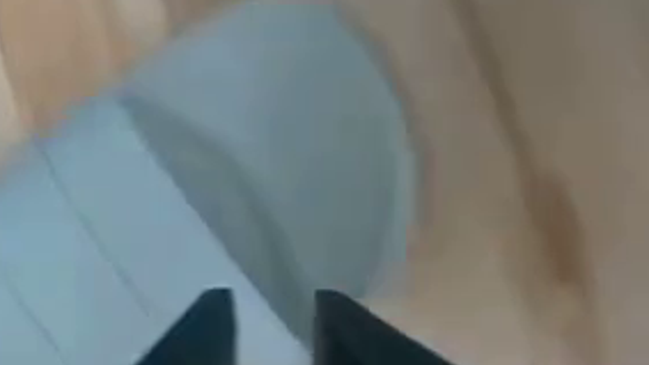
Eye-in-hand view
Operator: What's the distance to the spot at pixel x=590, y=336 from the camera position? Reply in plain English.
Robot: About 22.1 cm from the camera.
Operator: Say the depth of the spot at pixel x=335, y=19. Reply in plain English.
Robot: I'd say 22.0 cm.
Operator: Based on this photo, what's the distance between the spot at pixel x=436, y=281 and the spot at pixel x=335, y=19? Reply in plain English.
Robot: It comes to 8.2 cm.
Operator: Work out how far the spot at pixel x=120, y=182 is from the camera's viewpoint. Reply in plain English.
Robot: Approximately 18.5 cm.
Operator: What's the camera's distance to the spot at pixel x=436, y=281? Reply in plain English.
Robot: That's 22.4 cm.
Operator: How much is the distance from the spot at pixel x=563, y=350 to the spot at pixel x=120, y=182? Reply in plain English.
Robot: Around 13.4 cm, point to point.
